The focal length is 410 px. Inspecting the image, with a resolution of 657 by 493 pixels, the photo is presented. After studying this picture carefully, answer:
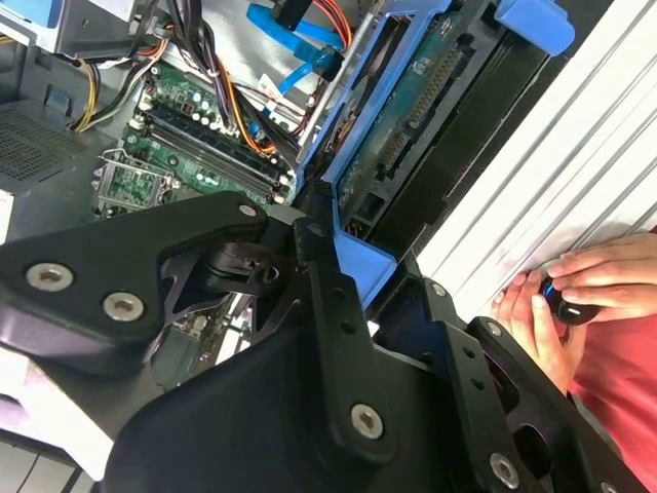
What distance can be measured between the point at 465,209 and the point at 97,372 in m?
0.427

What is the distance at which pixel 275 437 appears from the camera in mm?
62

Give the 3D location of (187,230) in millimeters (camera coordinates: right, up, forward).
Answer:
(-31, 3, 90)

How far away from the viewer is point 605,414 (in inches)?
25.42

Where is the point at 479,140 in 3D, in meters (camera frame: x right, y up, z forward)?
(0.044, 0.030, 0.116)

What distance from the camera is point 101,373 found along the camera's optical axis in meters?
0.065

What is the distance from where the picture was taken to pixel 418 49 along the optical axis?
0.131 meters

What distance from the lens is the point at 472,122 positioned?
0.115m

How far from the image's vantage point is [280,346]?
79 millimetres

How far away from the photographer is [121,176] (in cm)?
41.3

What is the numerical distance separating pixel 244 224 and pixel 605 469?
9.5 centimetres

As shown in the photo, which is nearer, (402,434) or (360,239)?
(402,434)

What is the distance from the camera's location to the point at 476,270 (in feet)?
1.574

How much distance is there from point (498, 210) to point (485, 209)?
0.048ft

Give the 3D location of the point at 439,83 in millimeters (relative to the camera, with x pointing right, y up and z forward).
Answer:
(32, 45, 114)

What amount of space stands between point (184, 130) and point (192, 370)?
0.240 m

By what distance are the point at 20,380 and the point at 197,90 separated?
1.170ft

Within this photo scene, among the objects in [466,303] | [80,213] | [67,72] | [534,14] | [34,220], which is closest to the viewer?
[534,14]

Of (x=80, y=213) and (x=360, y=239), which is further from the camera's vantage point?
(x=80, y=213)

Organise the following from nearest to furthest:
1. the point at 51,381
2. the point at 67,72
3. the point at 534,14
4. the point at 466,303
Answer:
the point at 51,381, the point at 534,14, the point at 67,72, the point at 466,303

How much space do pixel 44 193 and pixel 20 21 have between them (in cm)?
13.7

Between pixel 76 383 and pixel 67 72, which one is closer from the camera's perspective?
pixel 76 383

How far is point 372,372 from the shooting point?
7.2 cm
